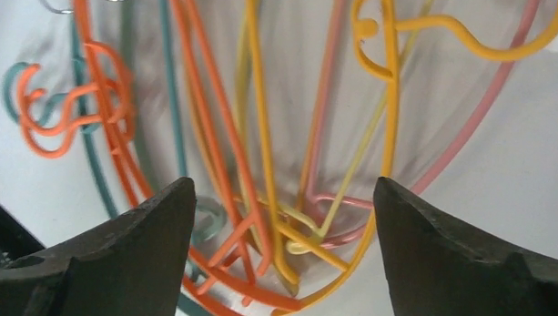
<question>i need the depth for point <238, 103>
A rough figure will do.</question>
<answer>12 in</answer>
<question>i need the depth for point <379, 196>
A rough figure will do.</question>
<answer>6 in</answer>
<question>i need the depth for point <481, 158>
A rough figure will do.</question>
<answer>10 in</answer>
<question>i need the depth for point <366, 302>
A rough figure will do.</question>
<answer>11 in</answer>
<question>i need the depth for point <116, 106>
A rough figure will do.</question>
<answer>12 in</answer>
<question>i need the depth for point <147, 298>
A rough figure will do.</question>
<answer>4 in</answer>
